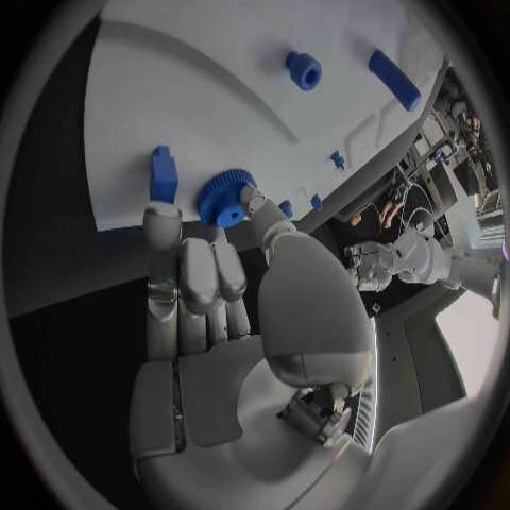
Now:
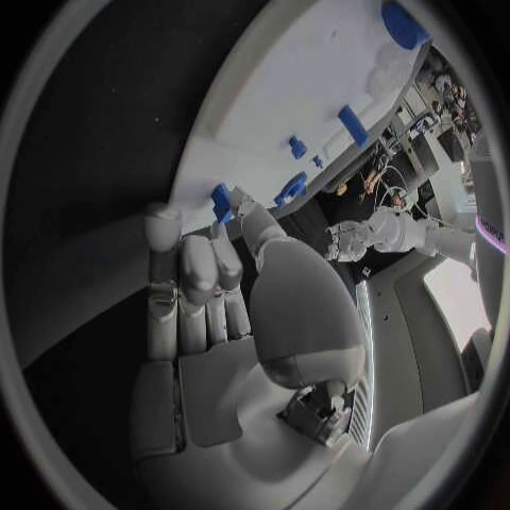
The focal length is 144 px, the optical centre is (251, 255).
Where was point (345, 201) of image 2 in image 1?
[360, 232]
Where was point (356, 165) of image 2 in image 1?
[373, 193]
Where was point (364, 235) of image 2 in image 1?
[390, 260]
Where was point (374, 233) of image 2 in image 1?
[402, 258]
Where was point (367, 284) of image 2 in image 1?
[375, 322]
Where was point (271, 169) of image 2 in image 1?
[275, 119]
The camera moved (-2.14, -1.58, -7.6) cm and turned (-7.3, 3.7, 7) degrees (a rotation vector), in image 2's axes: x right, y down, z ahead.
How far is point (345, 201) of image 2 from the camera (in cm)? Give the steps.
In image 1: (360, 232)
Lens distortion: too large to triangulate
Estimated depth ~ 243.3 cm
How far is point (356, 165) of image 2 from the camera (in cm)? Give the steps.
In image 1: (373, 193)
Lens distortion: too large to triangulate
Estimated depth ~ 108.3 cm
